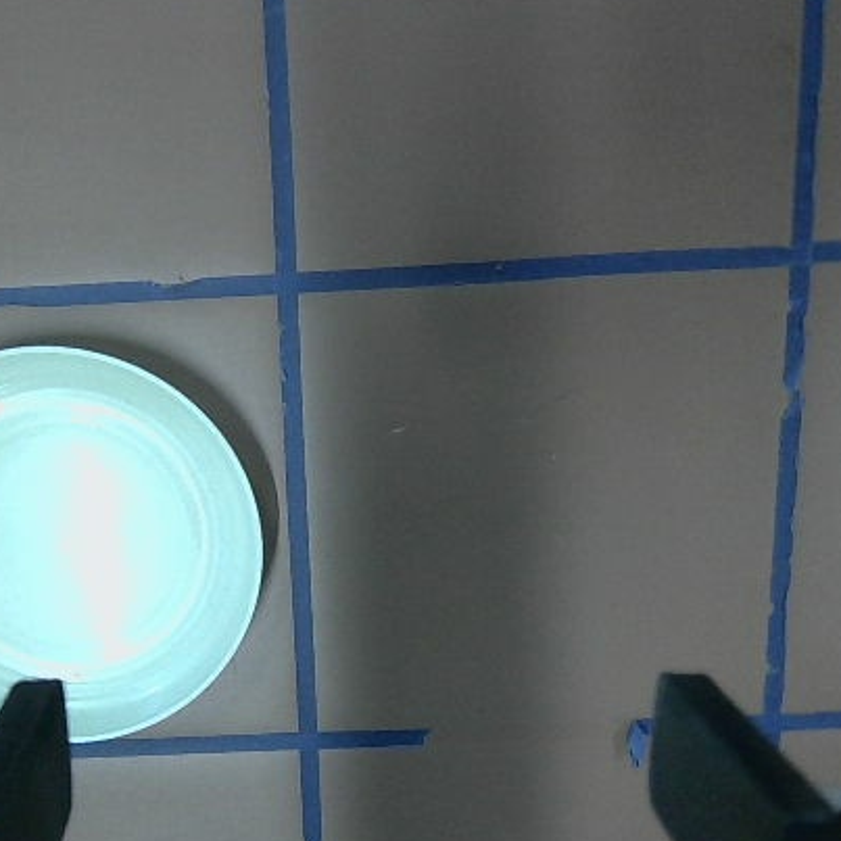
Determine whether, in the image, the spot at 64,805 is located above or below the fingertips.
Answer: Below
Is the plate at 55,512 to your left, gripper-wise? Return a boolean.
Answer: True
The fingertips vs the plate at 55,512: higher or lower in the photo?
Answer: Lower
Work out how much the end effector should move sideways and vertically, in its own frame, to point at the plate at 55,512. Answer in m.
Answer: 0.133 m to the left; 0.050 m down
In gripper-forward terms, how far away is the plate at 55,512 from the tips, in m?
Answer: About 0.314 m
